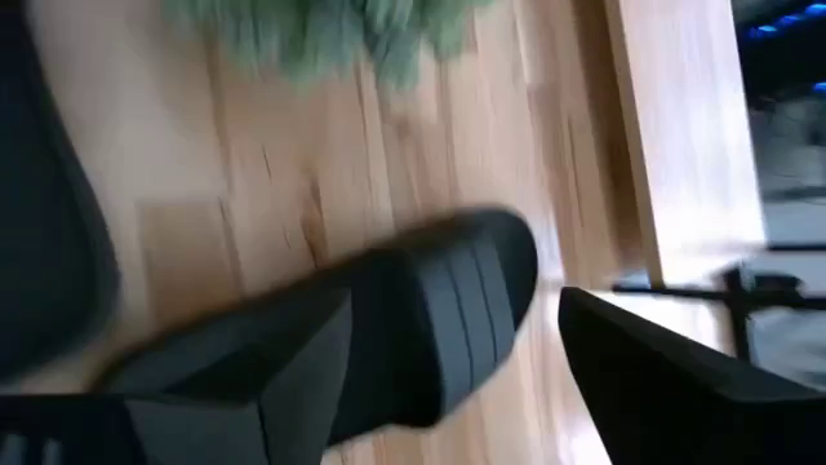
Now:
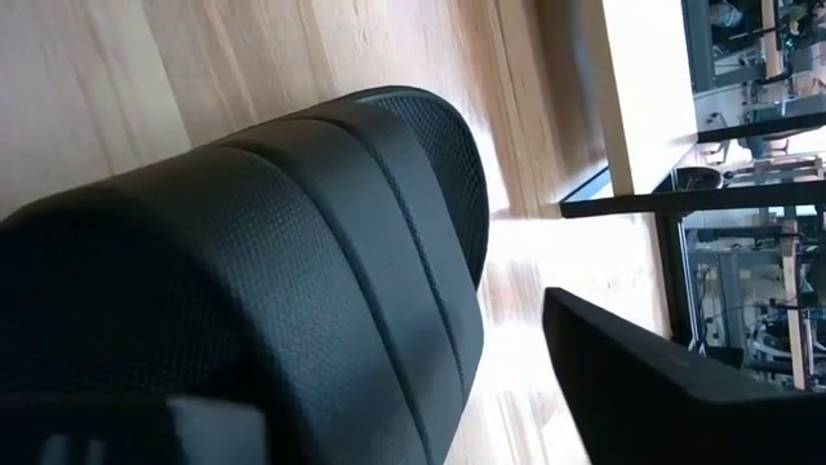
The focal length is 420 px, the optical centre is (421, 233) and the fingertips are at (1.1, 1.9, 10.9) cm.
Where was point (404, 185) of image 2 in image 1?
[479, 254]
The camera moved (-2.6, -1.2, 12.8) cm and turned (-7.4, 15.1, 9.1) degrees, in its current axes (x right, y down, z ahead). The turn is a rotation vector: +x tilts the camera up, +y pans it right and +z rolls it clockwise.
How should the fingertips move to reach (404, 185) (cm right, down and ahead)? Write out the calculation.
Same point in image 1: (479, 254)
Lens distortion: small
Corrected for the turn = (479, 254) rotated by (7.4, -15.1, -9.1) degrees = (366, 199)
Shift in x = 366 - 404 = -38 px
Pixels from centre = 366 - 421 = -55 px
Depth = (focal length × move right - pixels from centre × move ahead) / shift = (420 × (-2.6) - (-55) × 12.8) / (-38) = (-1092 - (-704)) / (-38) = -388 / (-38) = 10.2 cm
Right of the camera = (x - centre x) × depth / focal length = (404 - 421) × 10.2 / 420 = -0.4 cm
Down from the camera = (y - centre y) × depth / focal length = (185 - 233) × 10.2 / 420 = -1.2 cm
Offset = (right, down, depth) - fingertips = (-0.4, -1.2, 10.2) - (1.1, 1.9, 10.9) = (-1.5, -3.1, -0.7) cm
Would closing now pinch that exact spot? no
